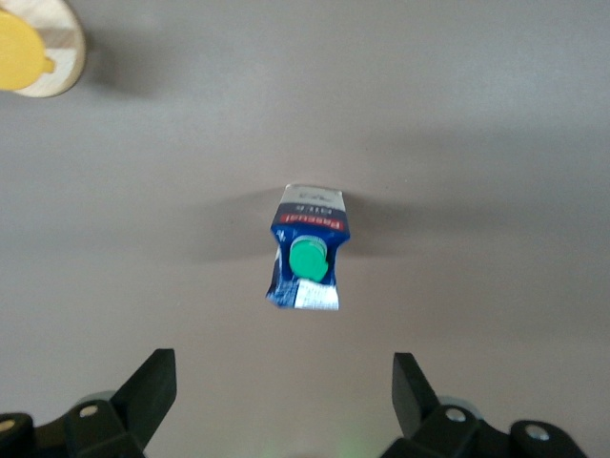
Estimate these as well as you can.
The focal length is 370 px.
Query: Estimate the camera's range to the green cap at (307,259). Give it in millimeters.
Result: Looks like 313 mm.
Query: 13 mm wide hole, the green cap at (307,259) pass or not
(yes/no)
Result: No
